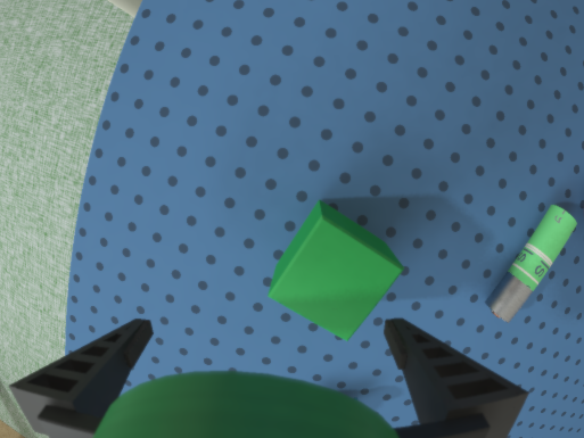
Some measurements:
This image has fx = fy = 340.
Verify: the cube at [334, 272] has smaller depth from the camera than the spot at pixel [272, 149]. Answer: Yes
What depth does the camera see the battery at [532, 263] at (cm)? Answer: 14.3 cm
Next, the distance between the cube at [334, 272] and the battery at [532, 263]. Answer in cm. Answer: 10.7 cm
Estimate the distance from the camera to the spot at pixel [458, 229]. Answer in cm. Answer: 15.8 cm
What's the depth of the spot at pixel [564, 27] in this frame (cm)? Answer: 13.0 cm
